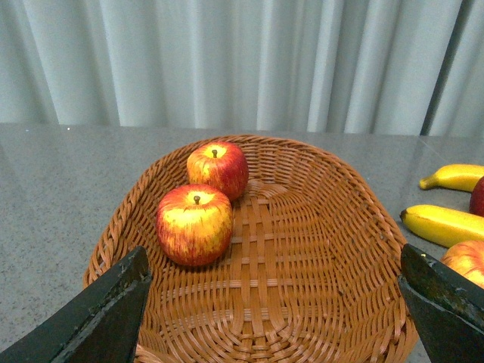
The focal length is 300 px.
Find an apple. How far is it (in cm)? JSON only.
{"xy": [217, 164], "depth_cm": 32.7}
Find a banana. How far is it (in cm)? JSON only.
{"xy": [442, 226], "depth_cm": 31.8}
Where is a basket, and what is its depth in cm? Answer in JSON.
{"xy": [301, 289], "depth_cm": 26.0}
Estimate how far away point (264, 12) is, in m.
0.54
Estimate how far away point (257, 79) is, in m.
0.61
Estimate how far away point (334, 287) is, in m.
0.26
